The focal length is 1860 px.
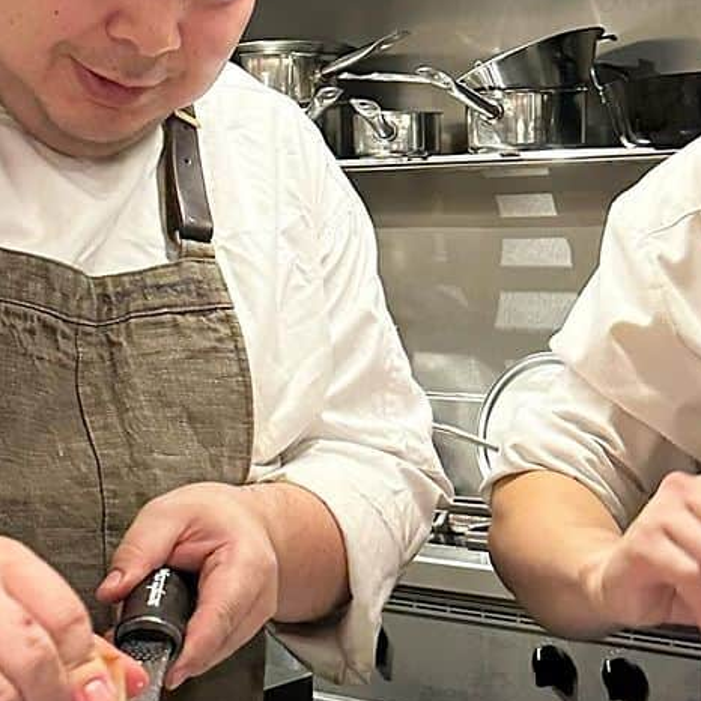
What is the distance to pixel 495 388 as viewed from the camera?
4.00 meters

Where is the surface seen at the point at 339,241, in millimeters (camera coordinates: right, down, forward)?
(-12, -112, 1898)

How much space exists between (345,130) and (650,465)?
2.56 metres

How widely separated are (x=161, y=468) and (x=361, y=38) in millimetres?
2932

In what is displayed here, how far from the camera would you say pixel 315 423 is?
72.2 inches

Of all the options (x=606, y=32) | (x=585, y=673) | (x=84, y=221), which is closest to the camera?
(x=84, y=221)

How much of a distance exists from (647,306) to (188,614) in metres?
0.62

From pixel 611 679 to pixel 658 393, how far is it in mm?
1492

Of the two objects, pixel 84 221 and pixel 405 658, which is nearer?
pixel 84 221

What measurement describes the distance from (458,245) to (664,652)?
1416mm

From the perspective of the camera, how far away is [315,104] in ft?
13.7

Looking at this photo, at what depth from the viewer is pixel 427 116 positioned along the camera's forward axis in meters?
4.18

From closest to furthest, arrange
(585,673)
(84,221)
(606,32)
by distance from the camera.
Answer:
(84,221) → (585,673) → (606,32)

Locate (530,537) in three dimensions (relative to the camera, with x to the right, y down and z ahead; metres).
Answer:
(0.17, 0.18, 1.80)

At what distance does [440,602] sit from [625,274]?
5.80 ft

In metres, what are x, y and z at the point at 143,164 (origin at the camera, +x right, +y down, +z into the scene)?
(-0.20, -0.18, 1.77)

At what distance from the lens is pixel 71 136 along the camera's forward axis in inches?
66.1

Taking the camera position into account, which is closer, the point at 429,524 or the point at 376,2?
the point at 429,524

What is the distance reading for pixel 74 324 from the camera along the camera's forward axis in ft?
5.48

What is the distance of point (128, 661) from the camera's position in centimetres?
131

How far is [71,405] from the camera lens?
5.44ft

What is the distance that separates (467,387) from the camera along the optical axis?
4.36 metres
